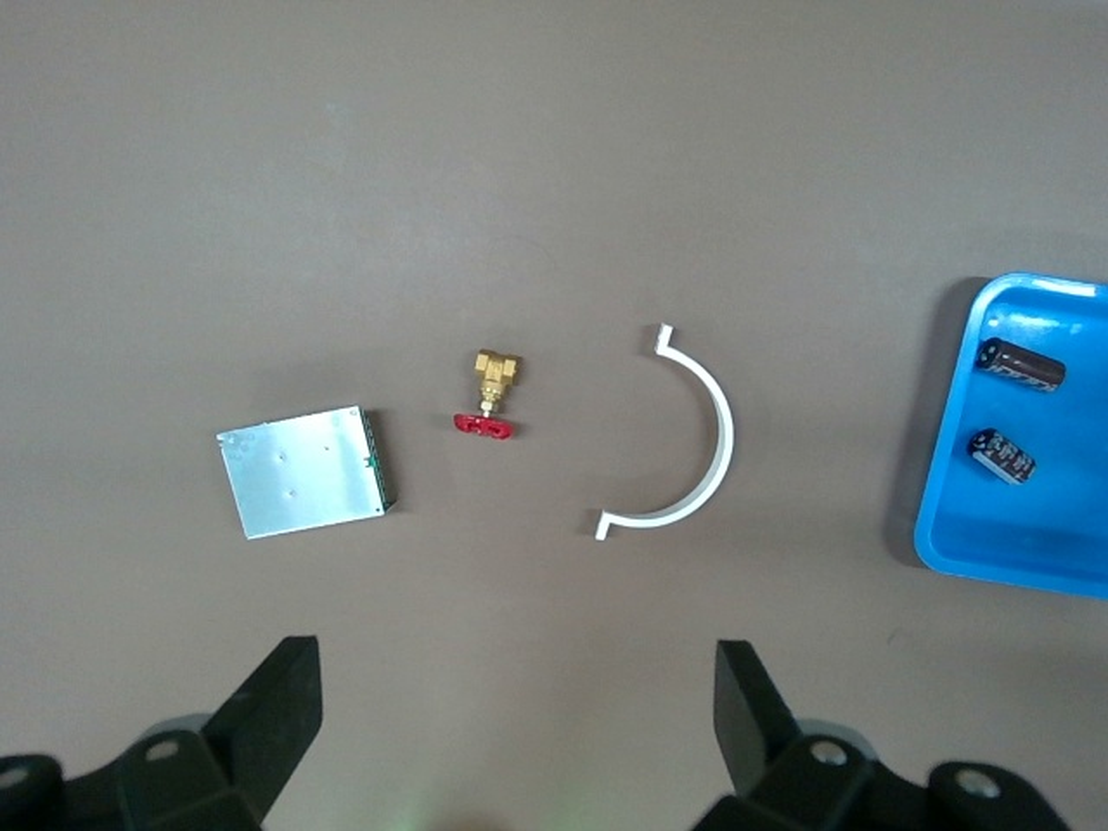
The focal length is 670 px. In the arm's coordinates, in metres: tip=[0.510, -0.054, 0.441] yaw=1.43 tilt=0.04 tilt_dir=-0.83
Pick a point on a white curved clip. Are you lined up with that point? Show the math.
White curved clip: at (724, 433)
Spot straight below the gripper: (562, 431)
Gap right in the image ≈ 0.141 m
Gap up in the image ≈ -0.001 m
Image right, in the arm's axes = (cos(yaw), sin(yaw)) = (cos(1.43), sin(1.43)) = (0.140, 0.990)
Image up, in the arm's axes = (-sin(yaw), cos(yaw)) = (-0.990, 0.140)
Move = gap right * image right + gap up * image up = 0.141 * (0.140, 0.990) + (-0.001) * (-0.990, 0.140) = (0.021, 0.139) m
Goal = tip + move = (0.510, -0.054) + (0.021, 0.139) = (0.531, 0.085) m
Distance to move = sqrt(0.021^2 + 0.139^2) = 0.141 m
Lined up (within 0.02 m)? 0.141 >= 0.02, so no
